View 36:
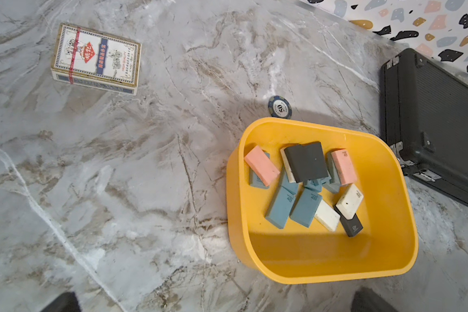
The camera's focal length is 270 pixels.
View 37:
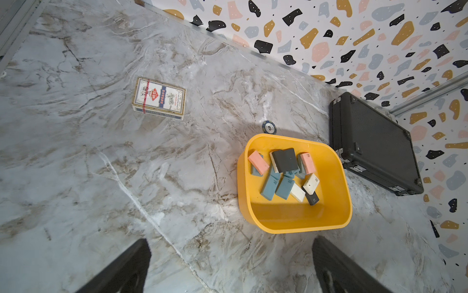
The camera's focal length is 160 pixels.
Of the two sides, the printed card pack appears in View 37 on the left.
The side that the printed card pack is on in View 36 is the left.
